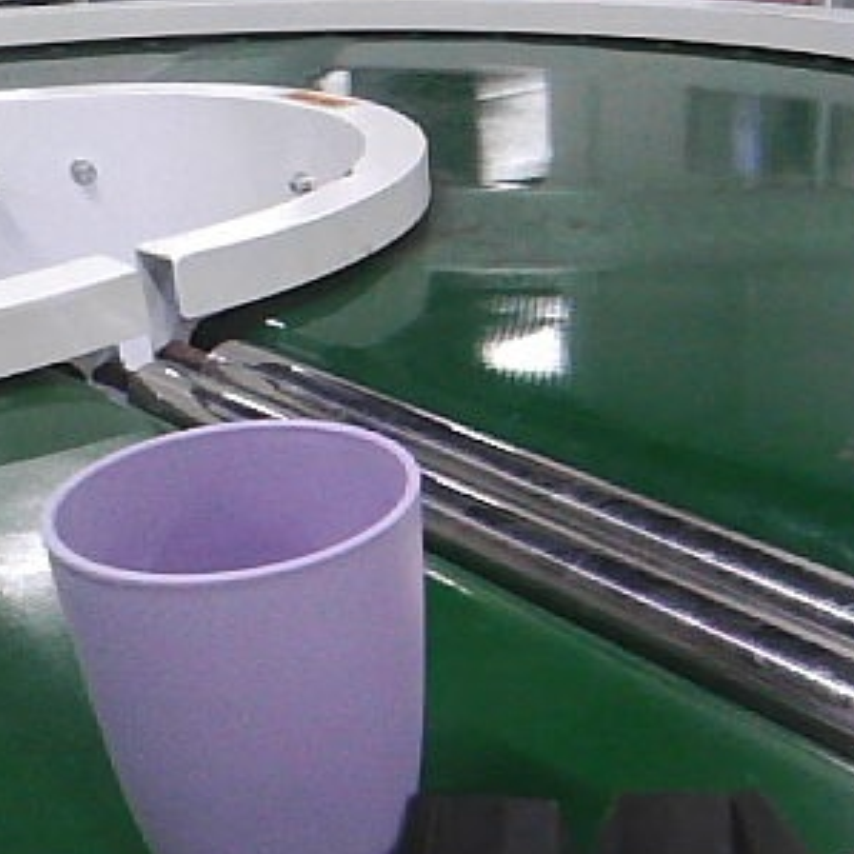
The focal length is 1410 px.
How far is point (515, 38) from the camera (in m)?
1.491
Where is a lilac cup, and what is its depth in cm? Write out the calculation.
Pixel: (244, 672)
Edge pixels: (89, 691), (423, 680)
Size in pixels = √((423 - 89)² + (691 - 680)²) = 334 px
True size ≈ 6.8 cm
Distance = focal length · true size / size in pixels = 1410 · 6.8 / 334 = 28.7 cm
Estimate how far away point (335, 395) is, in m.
0.618
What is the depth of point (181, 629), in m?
0.264
